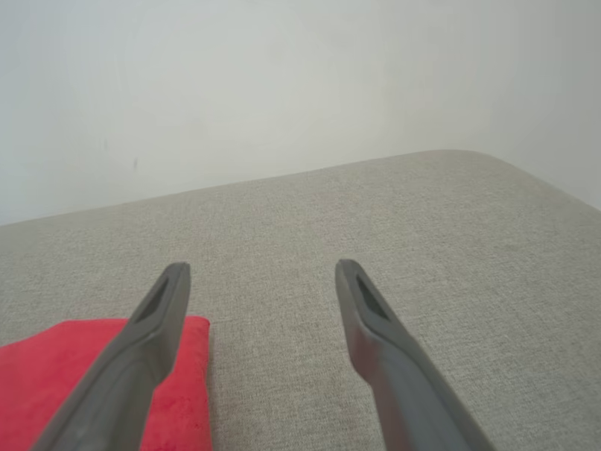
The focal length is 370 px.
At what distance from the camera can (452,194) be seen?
0.368 metres

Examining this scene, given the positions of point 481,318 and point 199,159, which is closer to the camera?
point 481,318

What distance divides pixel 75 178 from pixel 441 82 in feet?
1.972

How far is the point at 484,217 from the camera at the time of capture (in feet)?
1.069

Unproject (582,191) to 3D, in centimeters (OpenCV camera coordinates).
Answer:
(55.8, -6.7, 76.1)

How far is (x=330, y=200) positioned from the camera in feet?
1.212

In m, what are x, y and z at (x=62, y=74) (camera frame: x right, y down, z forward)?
(-0.336, -0.213, 0.512)

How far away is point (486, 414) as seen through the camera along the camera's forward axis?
0.569ft

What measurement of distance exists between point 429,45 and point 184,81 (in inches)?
14.51

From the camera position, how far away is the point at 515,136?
68.1cm

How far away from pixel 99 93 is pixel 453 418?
61.0 centimetres

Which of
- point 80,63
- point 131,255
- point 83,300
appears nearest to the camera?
point 83,300

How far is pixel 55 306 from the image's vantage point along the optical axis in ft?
0.832

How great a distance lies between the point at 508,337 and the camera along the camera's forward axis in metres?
0.210

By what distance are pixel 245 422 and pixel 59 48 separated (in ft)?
1.839

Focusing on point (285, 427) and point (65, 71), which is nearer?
point (285, 427)

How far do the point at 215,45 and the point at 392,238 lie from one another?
402mm

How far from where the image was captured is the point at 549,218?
32.6cm

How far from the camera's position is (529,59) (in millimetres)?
624

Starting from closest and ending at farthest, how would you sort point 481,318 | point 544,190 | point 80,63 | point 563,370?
point 563,370
point 481,318
point 544,190
point 80,63

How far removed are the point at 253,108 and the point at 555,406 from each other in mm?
523

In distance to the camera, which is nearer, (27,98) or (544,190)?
(544,190)

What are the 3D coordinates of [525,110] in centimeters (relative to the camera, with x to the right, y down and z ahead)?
(38.1, -19.3, 66.1)
